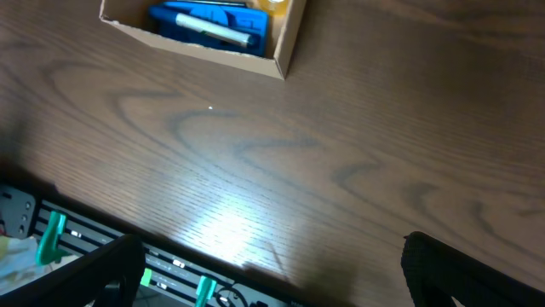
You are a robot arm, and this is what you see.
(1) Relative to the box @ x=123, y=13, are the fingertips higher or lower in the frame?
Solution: In the frame, the fingertips appear lower than the box @ x=123, y=13.
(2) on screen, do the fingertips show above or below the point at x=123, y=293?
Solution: In the image, the fingertips are above the point at x=123, y=293.
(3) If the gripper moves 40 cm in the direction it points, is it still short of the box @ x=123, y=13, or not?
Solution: Nope.
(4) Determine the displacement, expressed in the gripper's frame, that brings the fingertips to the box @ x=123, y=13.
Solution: It's 16.5 cm to the left, 8.5 cm up and 26.8 cm forward in the gripper's frame.
